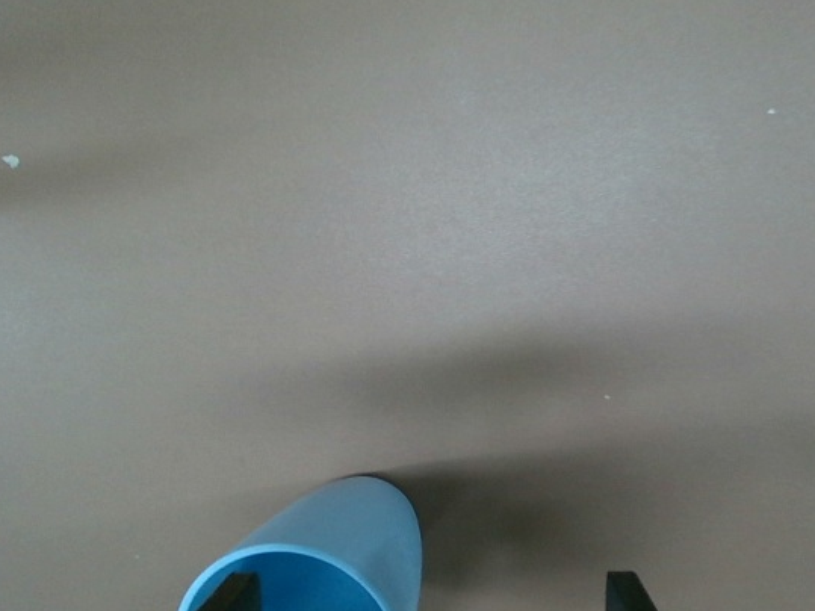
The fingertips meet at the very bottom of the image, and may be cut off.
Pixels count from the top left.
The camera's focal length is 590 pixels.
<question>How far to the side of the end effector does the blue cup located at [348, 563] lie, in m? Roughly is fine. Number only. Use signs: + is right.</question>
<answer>-0.03</answer>
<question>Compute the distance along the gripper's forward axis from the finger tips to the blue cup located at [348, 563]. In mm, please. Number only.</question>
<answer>25</answer>
